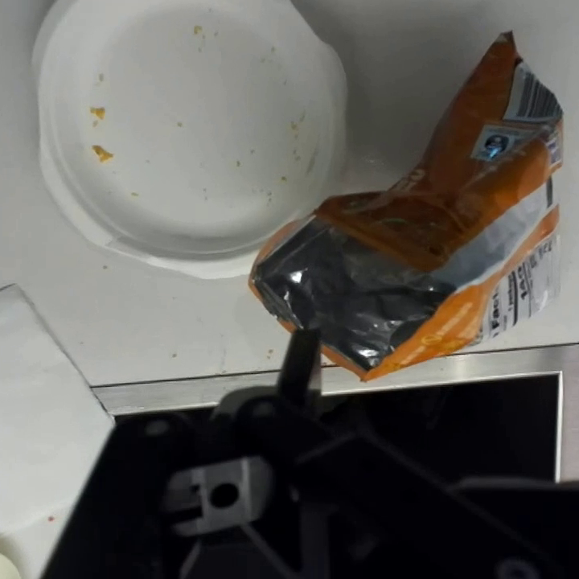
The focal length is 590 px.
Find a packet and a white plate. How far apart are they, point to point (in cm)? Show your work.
Packet: at (414, 268), depth: about 17.6 cm
White plate: at (211, 75), depth: about 28.1 cm
Offset in the image plane: about 13.0 cm
Depth offset = 28.1 - 17.6 = 10.5 cm
Distance = sqrt(offset in the image plane^2 + depth offset^2) = sqrt(13.0^2 + 10.5^2) = 16.7 cm
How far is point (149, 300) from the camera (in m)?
0.309
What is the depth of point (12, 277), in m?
0.300
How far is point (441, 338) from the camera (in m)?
0.194
